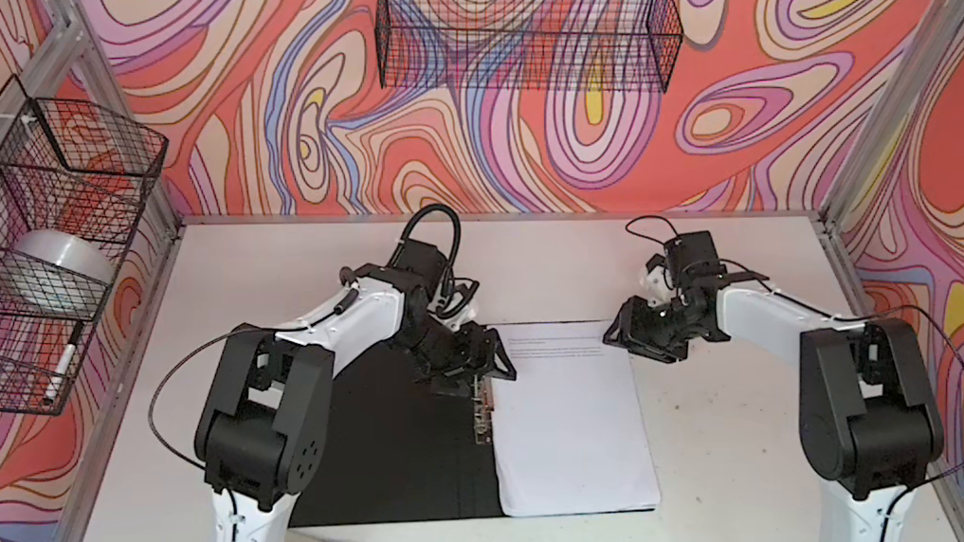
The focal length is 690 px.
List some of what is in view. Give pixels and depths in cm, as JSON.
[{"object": "silver tape roll in basket", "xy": [54, 271], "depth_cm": 71.6}]
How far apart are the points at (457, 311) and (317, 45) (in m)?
0.46
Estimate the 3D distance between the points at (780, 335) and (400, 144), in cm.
70.0
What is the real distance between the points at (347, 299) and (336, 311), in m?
0.03
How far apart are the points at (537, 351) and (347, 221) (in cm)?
45.1
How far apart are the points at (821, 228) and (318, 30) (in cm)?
93.1
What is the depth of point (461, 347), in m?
0.89
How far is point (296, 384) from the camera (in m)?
0.57
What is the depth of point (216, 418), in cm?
57.7
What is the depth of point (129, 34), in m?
1.00
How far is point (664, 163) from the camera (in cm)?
120.0
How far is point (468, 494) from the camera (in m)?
0.91
